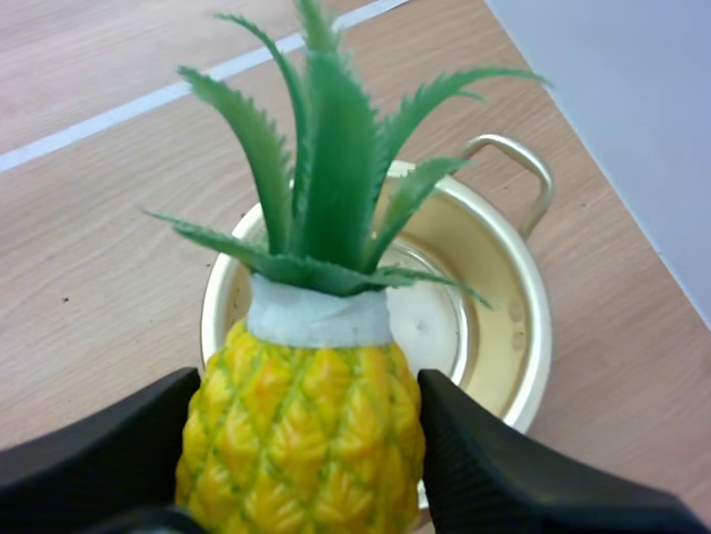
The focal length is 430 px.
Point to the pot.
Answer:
[499, 322]

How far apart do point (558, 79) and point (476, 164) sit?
85 mm

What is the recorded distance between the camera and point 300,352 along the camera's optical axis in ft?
0.285

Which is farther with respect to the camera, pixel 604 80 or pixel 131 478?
pixel 604 80

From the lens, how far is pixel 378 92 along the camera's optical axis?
1.011ft

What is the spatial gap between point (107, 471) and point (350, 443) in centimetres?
4.5

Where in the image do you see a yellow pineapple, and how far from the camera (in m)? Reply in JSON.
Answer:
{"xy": [303, 435], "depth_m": 0.078}

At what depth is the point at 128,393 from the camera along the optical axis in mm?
254

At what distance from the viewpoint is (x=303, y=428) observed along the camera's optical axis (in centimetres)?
7.9

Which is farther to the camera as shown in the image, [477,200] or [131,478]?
[477,200]

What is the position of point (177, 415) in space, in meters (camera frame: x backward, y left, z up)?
(-0.104, 0.044, -0.035)

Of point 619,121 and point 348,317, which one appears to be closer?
point 348,317

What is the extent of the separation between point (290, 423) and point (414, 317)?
197 mm

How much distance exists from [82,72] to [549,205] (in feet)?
1.112

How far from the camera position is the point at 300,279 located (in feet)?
0.291

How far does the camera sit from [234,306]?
0.205m

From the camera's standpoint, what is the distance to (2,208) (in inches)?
10.87

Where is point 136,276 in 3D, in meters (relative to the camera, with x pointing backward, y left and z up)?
(-0.271, 0.140, -0.003)

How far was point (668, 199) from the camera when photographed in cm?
26.5
